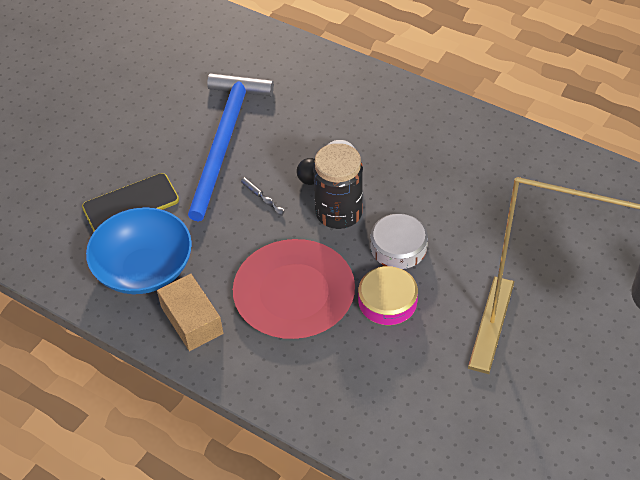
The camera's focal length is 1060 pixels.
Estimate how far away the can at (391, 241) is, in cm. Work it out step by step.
Physical size ≈ 8.3 cm
Edges: (371, 241), (427, 241)
Size in pixels = 427 - 371 = 56 px
Depth = focal length × physical size / size in pixels = 1060 × 8.3 / 56 = 157.1 cm
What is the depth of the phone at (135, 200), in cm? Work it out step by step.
Physical size ≈ 14.0 cm
Edges: (88, 218), (172, 186)
Size in pixels = √((172 - 88)² + (218 - 186)²) = 90 px
Depth = focal length × physical size / size in pixels = 1060 × 14.0 / 90 = 164.9 cm
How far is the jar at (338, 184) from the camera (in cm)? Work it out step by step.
Physical size ≈ 13.4 cm
Edges: (338, 143), (338, 228)
Size in pixels = 228 - 143 = 85 px
Depth = focal length × physical size / size in pixels = 1060 × 13.4 / 85 = 167.1 cm
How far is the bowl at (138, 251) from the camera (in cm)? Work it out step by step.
Physical size ≈ 15.2 cm
Edges: (87, 251), (190, 251)
Size in pixels = 190 - 87 = 103 px
Depth = focal length × physical size / size in pixels = 1060 × 15.2 / 103 = 156.4 cm
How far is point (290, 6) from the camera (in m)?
3.183
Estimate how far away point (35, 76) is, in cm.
186.3
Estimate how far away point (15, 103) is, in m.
1.822
